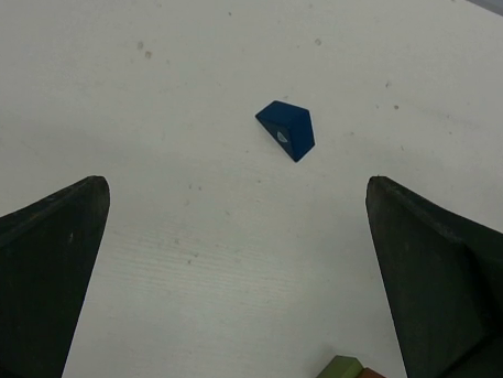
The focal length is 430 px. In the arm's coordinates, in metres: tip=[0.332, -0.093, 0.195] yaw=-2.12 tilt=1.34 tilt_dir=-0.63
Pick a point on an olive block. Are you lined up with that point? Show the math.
Olive block: pixel (339, 376)
Spot straight below the gripper: (158, 286)
Error right in the picture ≈ 0.134 m
Error up in the picture ≈ -0.059 m
Picture right, in the arm's axes = (cos(yaw), sin(yaw)) = (cos(-2.12), sin(-2.12)) = (-0.522, -0.853)
Picture up, in the arm's axes = (-sin(yaw), cos(yaw)) = (0.853, -0.522)
Move = error right · picture right + error up · picture up = 0.134 · (-0.522, -0.853) + (-0.059) · (0.853, -0.522) = (-0.120, -0.084) m
Target = tip + move = (0.332, -0.093) + (-0.120, -0.084) = (0.212, -0.177) m
Distance to move = √((-0.120)² + (-0.084)²) = 0.146 m
Lined up (within 0.02 m)? 0.146 ≥ 0.02, so no
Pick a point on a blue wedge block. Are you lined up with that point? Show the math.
Blue wedge block: pixel (286, 129)
Spot straight below the gripper: (158, 286)
Error right in the picture ≈ 0.094 m
Error up in the picture ≈ 0.130 m
Picture right, in the arm's axes = (cos(yaw), sin(yaw)) = (cos(-2.12), sin(-2.12)) = (-0.522, -0.853)
Picture up, in the arm's axes = (-sin(yaw), cos(yaw)) = (0.853, -0.522)
Move = error right · picture right + error up · picture up = 0.094 · (-0.522, -0.853) + 0.130 · (0.853, -0.522) = (0.062, -0.148) m
Target = tip + move = (0.332, -0.093) + (0.062, -0.148) = (0.394, -0.241) m
Distance to move = √(0.062² + (-0.148)²) = 0.160 m
Lined up (within 0.02 m)? 0.160 ≥ 0.02, so no
